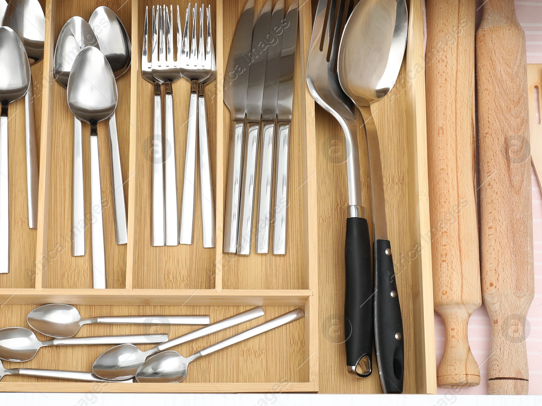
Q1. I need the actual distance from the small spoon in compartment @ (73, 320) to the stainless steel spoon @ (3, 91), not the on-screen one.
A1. Around 212 millimetres

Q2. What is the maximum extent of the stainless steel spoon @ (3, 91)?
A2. Around 215 millimetres

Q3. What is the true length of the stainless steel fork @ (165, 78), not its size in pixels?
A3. Around 214 millimetres

